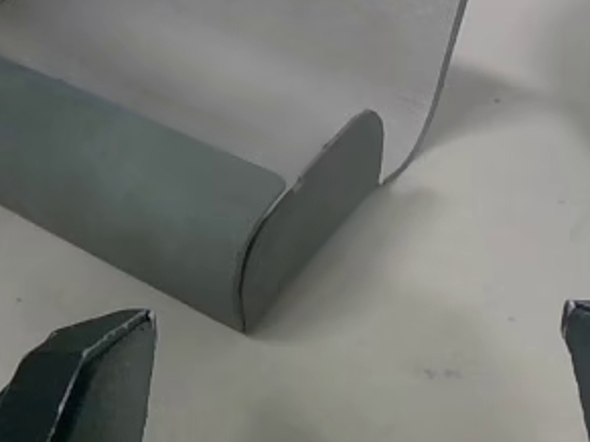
[request] Identify whichever of point [282, 9] and point [311, 414] lies farther from the camera.
[reply] The more distant is point [282, 9].
[request] Quick check: how far is point [432, 365] from point [483, 165]? [centimeters]
[reply] Straight line: 7 centimeters.
[request] Checking: how far is point [432, 365] from my camera right now? [centimeters]
[reply] Its depth is about 16 centimeters.
[request] please estimate depth for point [564, 203]
[centimeters]
[reply] Maybe 20 centimeters.
[request] What is the true 3D distance from point [282, 9] to point [359, 288]? [centimeters]
[reply] Roughly 8 centimeters.
[request] I want to know how far point [483, 165] is from the camera. [centimeters]
[reply] That's 21 centimeters.
